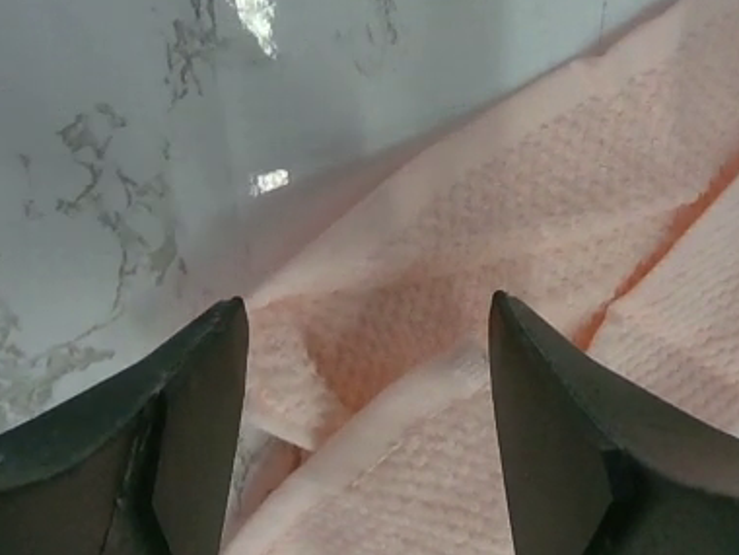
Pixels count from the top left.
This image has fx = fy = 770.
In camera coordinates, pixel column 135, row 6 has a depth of 135 millimeters.
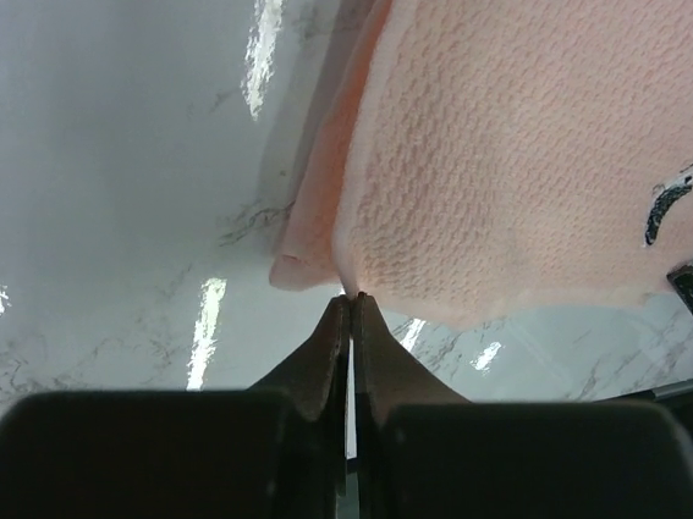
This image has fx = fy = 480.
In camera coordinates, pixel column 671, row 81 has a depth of 175 millimeters.
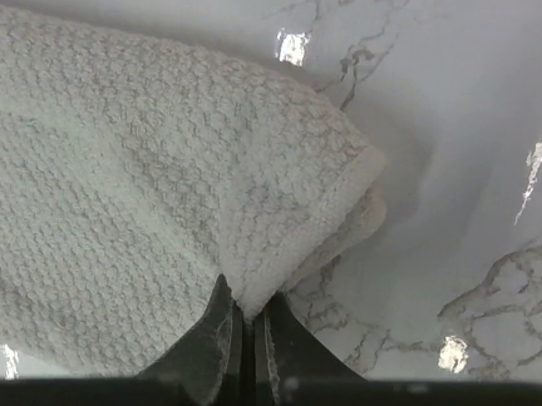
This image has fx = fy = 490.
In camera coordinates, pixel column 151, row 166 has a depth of 145 millimeters.
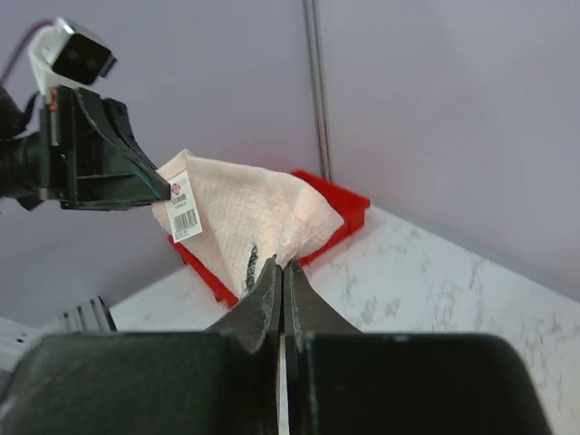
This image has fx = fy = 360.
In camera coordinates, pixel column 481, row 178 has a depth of 709 millimeters.
